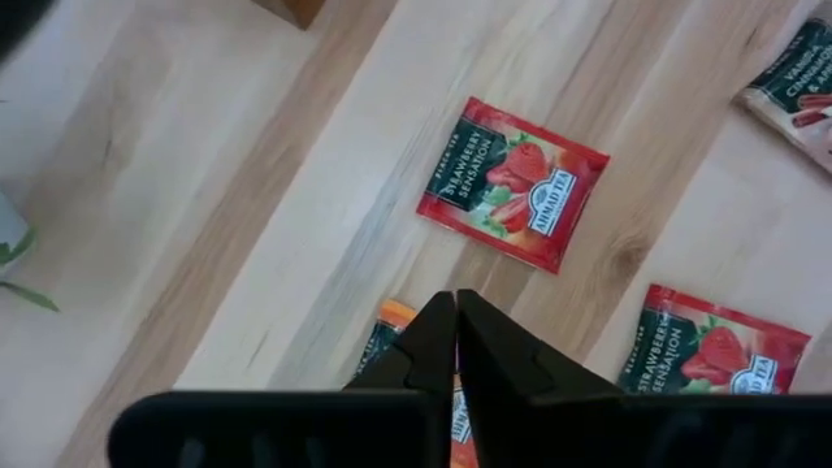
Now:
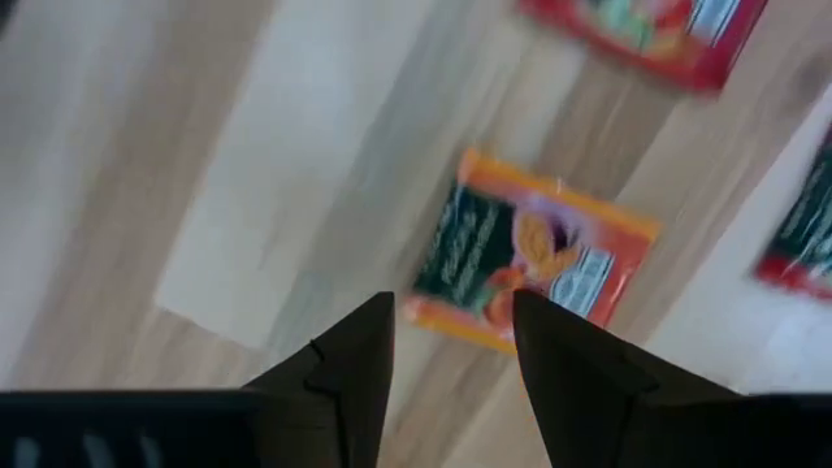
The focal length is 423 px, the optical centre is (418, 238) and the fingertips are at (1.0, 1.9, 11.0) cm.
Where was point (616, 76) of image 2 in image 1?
[489, 253]
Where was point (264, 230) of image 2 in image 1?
[253, 346]
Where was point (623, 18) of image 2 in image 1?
[487, 220]
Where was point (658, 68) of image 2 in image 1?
[514, 251]
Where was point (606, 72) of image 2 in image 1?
[481, 251]
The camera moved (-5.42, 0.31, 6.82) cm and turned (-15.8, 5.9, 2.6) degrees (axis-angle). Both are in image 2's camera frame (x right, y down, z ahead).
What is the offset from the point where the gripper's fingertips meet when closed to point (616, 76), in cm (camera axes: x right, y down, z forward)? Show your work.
Same point in image 1: (489, 253)
Lens distortion: small
With the camera's turn undone = (489, 253) rotated by (15.8, -5.9, -2.6) degrees = (444, 132)
Disparity in x = 444 - 616 = -172 px
Pixels from centre = 444 - 418 = 26 px
Depth = (focal length * move right - pixels from centre * move ahead) / disparity = (423 * (-5.42) - 26 * 6.82) / (-172) = (-2292.66 - 177.32) / (-172) = -2469.98 / (-172) = 14.4 cm
Right of the camera = (x - centre x) * depth / focal length = (616 - 418) * 14.4 / 423 = 6.7 cm
Down from the camera = (y - centre y) * depth / focal length = (76 - 238) * 14.4 / 423 = -5.5 cm
From the fingertips = (right, down, depth) - fingertips = (6.7, -5.5, 14.4) - (1.0, 1.9, 11.0) = (5.7, -7.4, 3.4) cm
Would closing now pinch that exact spot? no
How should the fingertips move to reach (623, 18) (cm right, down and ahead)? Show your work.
Same point in image 1: (487, 220)
Lens distortion: small
With the camera's turn undone = (487, 220) rotated by (15.8, -5.9, -2.6) degrees = (441, 97)
Disparity in x = 441 - 623 = -182 px
Pixels from centre = 441 - 418 = 23 px
Depth = (focal length * move right - pixels from centre * move ahead) / disparity = (423 * (-5.42) - 23 * 6.82) / (-182) = (-2292.66 - 156.86) / (-182) = -2449.52 / (-182) = 13.5 cm
Right of the camera = (x - centre x) * depth / focal length = (623 - 418) * 13.5 / 423 = 6.5 cm
Down from the camera = (y - centre y) * depth / focal length = (18 - 238) * 13.5 / 423 = -7.0 cm
From the fingertips = (right, down, depth) - fingertips = (6.5, -7.0, 13.5) - (1.0, 1.9, 11.0) = (5.5, -8.9, 2.5) cm
Would closing now pinch that exact spot? no
